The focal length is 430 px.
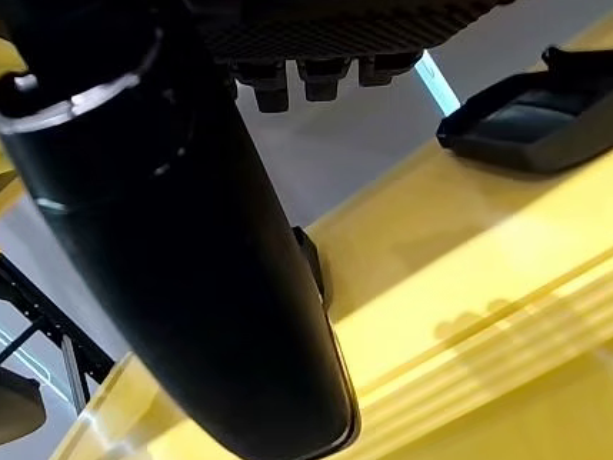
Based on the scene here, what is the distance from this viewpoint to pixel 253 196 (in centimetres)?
6.1

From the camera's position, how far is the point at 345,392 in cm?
9.2

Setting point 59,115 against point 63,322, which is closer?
point 59,115

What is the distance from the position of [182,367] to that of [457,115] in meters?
0.55

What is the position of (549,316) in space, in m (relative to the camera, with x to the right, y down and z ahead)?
(0.129, 0.046, 0.240)

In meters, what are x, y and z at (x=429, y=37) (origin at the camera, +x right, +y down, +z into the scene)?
(0.020, -0.031, 0.070)

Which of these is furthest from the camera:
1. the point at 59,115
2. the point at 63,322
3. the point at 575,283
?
the point at 63,322

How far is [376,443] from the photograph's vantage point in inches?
10.39

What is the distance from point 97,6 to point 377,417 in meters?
0.26

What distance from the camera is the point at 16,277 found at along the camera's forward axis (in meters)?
0.77

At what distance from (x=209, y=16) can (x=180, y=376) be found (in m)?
0.05

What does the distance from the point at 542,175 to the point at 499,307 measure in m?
0.16

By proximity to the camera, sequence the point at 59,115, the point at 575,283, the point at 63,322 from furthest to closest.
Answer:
1. the point at 63,322
2. the point at 575,283
3. the point at 59,115

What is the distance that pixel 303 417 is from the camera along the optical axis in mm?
84

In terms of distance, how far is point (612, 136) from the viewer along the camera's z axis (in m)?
0.33

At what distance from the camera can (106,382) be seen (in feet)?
2.37

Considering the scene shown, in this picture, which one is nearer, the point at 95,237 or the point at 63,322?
the point at 95,237

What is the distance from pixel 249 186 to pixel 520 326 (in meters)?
0.23

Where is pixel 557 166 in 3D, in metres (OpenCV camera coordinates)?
(0.192, -0.049, 0.342)

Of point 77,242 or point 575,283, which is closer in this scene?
point 77,242

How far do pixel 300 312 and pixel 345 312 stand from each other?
300mm

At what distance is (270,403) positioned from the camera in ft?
0.26

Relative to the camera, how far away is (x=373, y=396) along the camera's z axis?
25.8 cm
